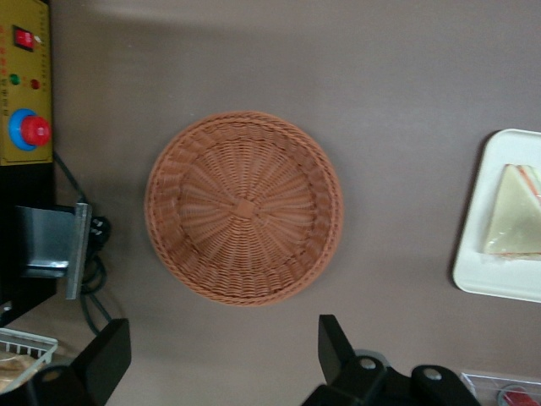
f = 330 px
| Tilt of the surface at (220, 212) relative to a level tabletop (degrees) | 3 deg |
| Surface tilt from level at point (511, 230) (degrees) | 1 deg |
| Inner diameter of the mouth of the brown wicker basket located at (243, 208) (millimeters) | 274 mm |
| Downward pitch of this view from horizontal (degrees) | 80 deg |
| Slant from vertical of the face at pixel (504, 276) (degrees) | 90 deg |
